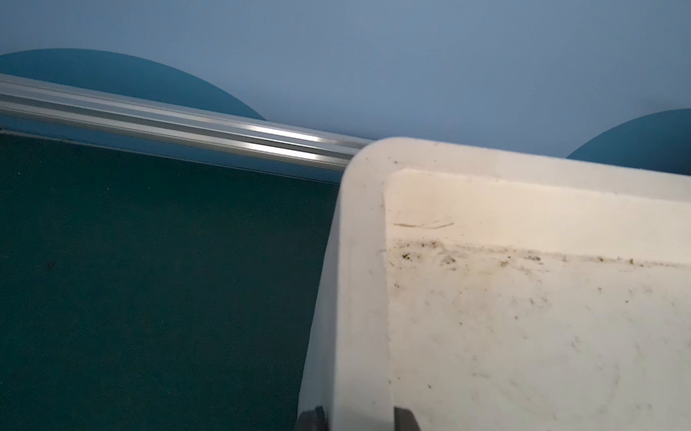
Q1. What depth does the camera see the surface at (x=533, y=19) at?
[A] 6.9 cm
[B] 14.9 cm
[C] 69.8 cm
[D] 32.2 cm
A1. D

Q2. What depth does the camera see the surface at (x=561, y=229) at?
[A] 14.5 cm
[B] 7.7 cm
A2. A

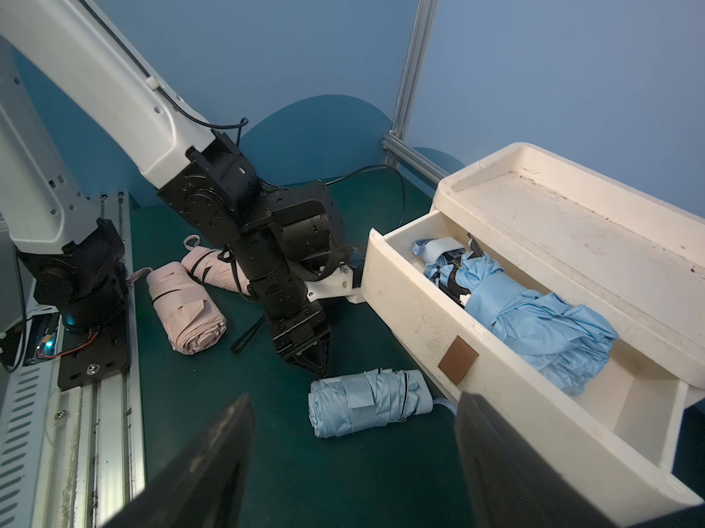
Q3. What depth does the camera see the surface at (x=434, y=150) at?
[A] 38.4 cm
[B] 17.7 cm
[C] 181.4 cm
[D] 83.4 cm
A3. D

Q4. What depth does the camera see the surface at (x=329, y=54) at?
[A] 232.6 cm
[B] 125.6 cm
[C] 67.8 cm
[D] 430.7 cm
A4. C

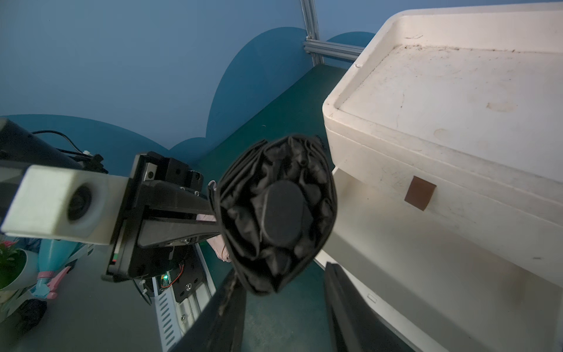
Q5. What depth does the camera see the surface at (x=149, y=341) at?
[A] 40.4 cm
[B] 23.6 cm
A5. A

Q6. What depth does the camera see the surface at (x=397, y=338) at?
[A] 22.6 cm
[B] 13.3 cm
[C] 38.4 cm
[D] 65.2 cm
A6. A

